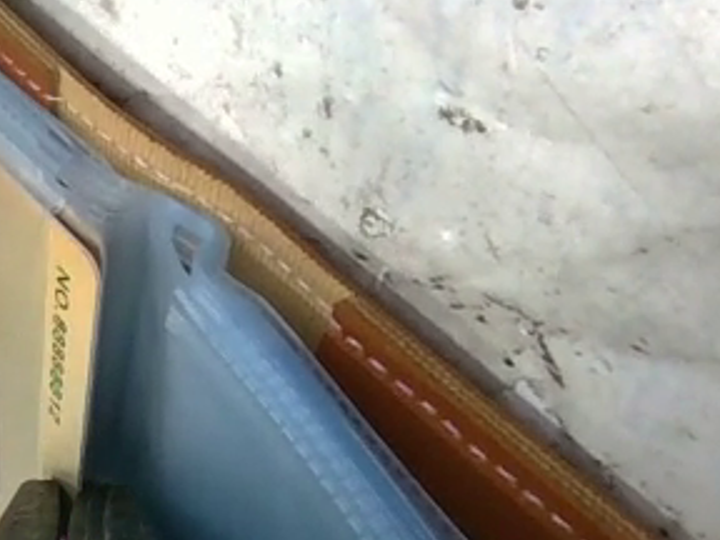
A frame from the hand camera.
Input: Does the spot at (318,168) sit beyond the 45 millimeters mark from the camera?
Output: Yep
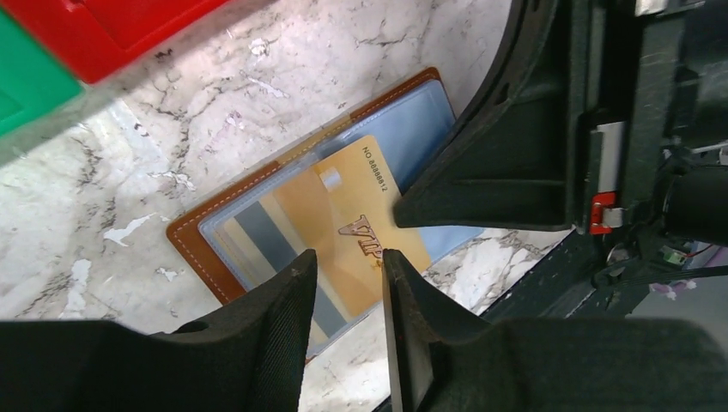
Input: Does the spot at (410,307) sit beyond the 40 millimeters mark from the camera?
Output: Yep
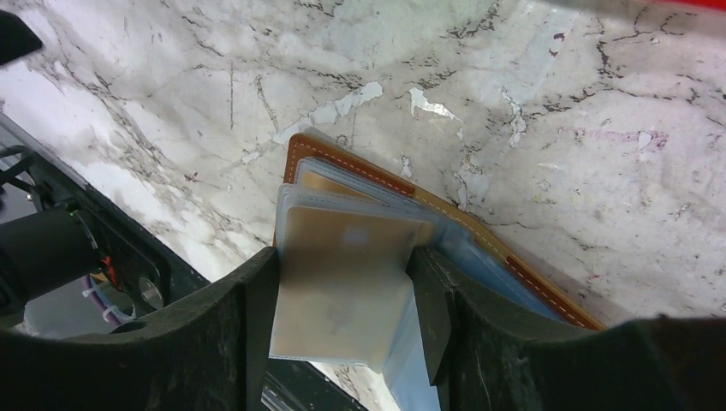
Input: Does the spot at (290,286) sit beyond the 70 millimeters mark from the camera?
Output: Yep
